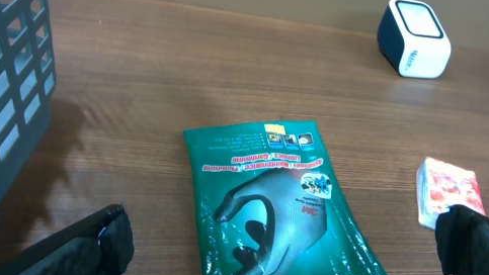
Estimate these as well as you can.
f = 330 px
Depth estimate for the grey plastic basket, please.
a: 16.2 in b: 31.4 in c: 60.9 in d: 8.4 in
d
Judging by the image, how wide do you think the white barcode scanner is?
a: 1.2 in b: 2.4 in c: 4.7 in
c
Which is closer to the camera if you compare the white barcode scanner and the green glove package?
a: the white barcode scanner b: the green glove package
b
